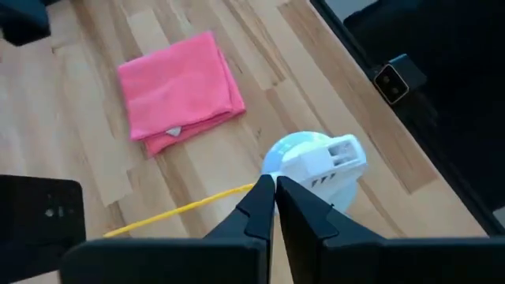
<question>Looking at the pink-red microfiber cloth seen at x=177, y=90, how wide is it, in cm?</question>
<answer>About 16.1 centimeters, judging by the image.</answer>
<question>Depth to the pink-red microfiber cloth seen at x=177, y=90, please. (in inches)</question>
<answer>14.7 inches, roughly.</answer>
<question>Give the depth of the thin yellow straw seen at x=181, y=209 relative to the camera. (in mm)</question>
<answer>I'd say 329 millimeters.</answer>
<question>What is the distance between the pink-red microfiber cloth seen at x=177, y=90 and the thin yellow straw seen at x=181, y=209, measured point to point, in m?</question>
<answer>They're about 0.170 meters apart.</answer>
